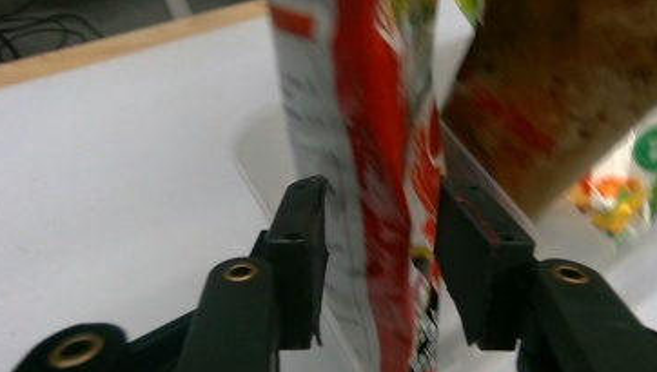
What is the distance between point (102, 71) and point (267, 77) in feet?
0.444

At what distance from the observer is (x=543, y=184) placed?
0.174 metres

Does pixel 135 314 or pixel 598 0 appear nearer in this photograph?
pixel 598 0

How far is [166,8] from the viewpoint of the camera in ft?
4.798

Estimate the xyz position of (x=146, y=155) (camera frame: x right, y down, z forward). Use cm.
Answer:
(-12.9, -2.2, 28.4)

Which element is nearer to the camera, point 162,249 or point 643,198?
point 643,198

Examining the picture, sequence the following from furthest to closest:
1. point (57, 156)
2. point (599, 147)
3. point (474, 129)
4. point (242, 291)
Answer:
point (57, 156) > point (474, 129) > point (599, 147) > point (242, 291)

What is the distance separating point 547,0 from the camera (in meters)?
0.134

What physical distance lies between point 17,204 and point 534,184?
30.7cm

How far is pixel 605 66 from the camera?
0.130 metres

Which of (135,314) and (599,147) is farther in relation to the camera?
(135,314)

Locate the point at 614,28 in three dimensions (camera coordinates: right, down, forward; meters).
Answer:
(0.092, -0.051, 0.123)

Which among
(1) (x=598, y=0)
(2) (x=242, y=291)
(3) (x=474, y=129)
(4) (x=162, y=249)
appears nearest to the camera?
(2) (x=242, y=291)

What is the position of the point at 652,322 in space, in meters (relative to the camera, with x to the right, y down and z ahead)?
(0.193, 0.081, 0.225)

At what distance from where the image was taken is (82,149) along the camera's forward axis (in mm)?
285

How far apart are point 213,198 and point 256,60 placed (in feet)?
0.456

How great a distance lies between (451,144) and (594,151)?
75 millimetres

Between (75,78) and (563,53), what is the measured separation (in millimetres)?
346

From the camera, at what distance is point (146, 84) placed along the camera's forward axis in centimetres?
32.1

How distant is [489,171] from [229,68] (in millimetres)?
232

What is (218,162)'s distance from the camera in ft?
0.926

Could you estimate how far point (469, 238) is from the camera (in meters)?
0.083

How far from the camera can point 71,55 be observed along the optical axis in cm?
35.4
